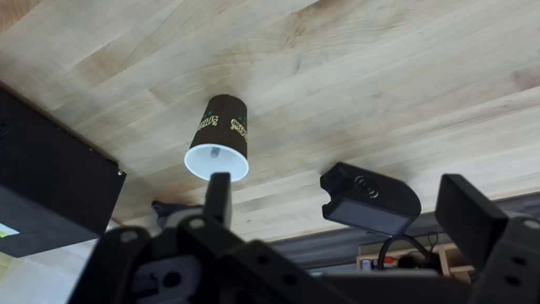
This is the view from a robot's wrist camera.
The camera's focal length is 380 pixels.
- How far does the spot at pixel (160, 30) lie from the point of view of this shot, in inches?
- 19.1 inches.
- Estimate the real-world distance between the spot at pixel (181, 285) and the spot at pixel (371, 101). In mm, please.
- 487 millimeters.
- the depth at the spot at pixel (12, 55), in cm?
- 54.1 centimeters.
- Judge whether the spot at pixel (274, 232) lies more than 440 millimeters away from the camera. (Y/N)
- Y.
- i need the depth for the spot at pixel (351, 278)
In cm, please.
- 9.5 centimeters.
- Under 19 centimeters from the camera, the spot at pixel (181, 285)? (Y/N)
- Y.
